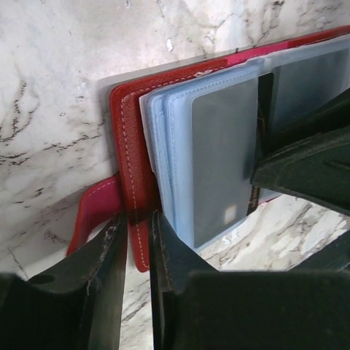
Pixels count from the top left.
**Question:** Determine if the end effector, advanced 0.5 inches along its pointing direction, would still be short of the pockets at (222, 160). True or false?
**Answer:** True.

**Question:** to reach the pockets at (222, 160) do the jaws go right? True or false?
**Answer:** True.

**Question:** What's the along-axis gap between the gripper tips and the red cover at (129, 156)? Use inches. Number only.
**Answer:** 0.4

